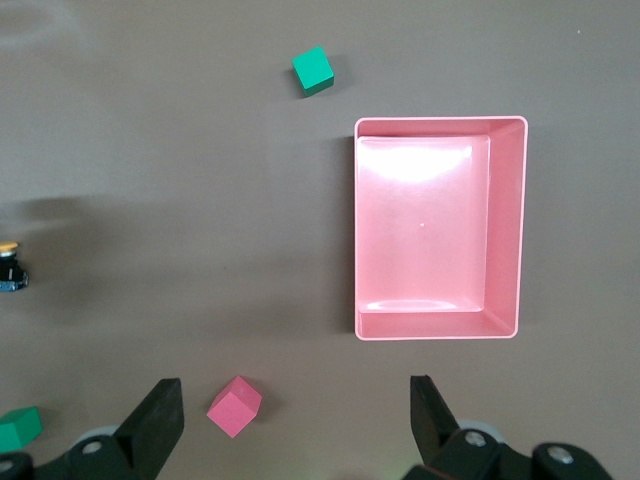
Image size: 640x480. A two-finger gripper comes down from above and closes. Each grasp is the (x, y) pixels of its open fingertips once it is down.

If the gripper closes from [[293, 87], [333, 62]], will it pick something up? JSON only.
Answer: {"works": true}

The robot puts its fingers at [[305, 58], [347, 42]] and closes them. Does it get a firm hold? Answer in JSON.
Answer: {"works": false, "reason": "finger_hits_object"}

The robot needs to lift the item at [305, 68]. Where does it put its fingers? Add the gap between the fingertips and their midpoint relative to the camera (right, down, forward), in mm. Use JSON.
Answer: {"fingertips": [[293, 83], [333, 64]], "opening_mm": 68, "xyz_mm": [-13, -262, 602]}

